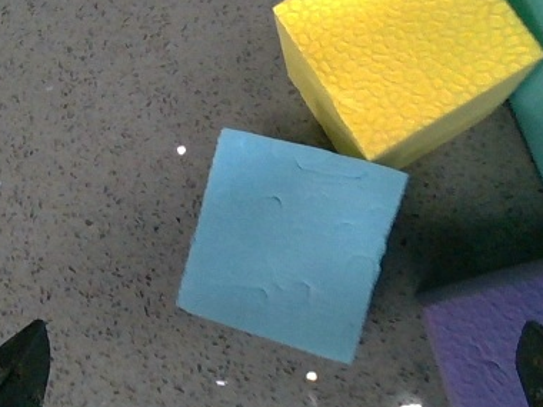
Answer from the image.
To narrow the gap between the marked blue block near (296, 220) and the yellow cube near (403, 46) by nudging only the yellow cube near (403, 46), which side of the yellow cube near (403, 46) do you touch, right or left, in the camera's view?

Right

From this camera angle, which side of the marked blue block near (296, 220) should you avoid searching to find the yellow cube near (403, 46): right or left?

Left

